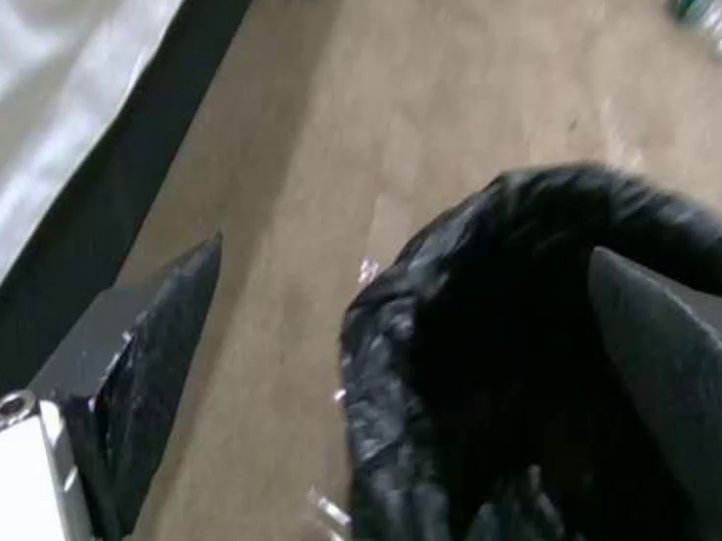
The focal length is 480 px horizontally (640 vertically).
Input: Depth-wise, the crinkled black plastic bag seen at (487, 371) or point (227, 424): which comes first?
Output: the crinkled black plastic bag seen at (487, 371)
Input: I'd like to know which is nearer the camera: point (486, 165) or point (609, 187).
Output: point (609, 187)
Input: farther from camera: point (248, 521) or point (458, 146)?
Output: point (458, 146)
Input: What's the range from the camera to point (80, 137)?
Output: 20.2 centimetres
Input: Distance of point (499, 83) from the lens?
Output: 78.8 centimetres
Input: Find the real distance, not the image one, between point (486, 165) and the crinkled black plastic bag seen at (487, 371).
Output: 37.2 centimetres
